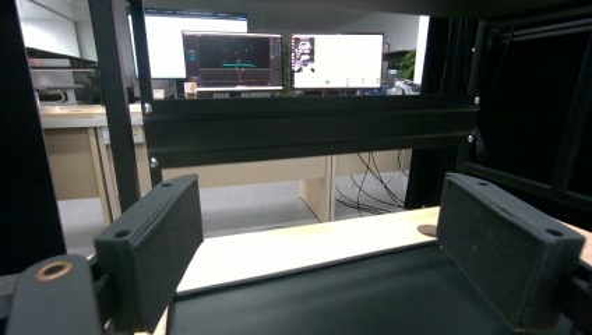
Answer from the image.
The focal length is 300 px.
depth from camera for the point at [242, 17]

Estimated at 442.3 centimetres.

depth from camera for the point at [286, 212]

Estimated at 207.1 centimetres.

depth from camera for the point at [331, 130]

Estimated at 29.3 centimetres.

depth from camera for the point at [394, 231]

Estimated at 45.1 centimetres.

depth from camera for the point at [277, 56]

Estimated at 181.5 centimetres.

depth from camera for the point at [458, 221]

Estimated at 8.7 centimetres.

